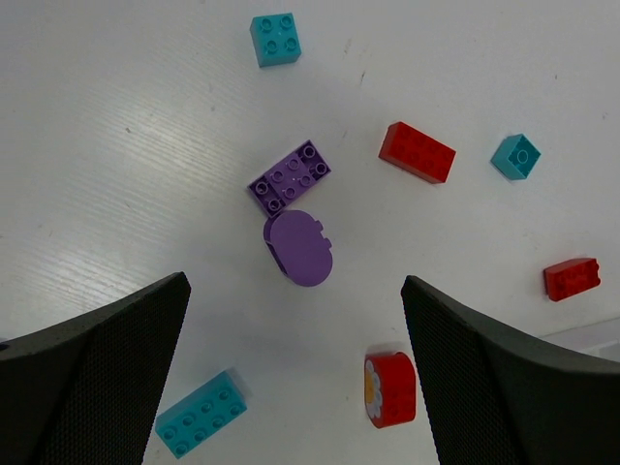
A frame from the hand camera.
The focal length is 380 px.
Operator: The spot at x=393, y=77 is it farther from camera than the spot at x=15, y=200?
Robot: yes
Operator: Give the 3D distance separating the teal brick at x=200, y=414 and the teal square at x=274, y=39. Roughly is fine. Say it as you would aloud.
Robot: twenty-nine centimetres
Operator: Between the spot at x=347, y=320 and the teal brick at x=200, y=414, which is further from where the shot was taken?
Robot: the spot at x=347, y=320
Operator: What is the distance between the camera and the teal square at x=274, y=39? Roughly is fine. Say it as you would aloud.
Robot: twenty-nine centimetres
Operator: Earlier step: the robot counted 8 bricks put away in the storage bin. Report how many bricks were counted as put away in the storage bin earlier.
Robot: 8 bricks were counted as put away in the storage bin.
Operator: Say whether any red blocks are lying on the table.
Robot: Yes, there are.
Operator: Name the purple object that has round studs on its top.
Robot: A toy building brick
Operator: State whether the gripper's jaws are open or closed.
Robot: The gripper's jaws are open.
